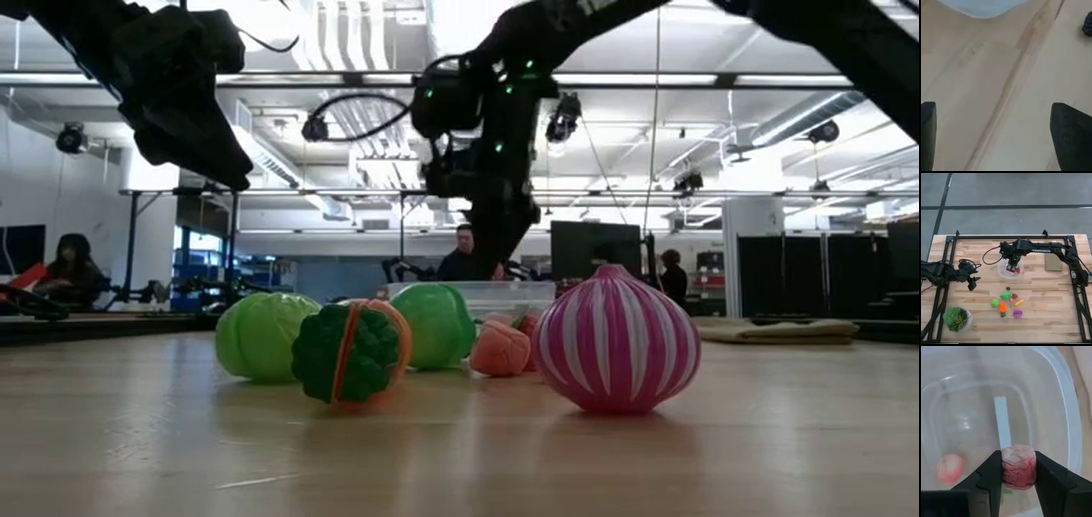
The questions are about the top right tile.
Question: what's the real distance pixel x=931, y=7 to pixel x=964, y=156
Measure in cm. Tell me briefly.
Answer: Best guess: 14.2 centimeters.

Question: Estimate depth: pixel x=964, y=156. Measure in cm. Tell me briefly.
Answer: I'd estimate 23.8 centimeters.

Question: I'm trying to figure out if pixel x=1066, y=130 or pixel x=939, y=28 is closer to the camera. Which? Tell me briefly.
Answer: Pixel x=1066, y=130 is closer to the camera.

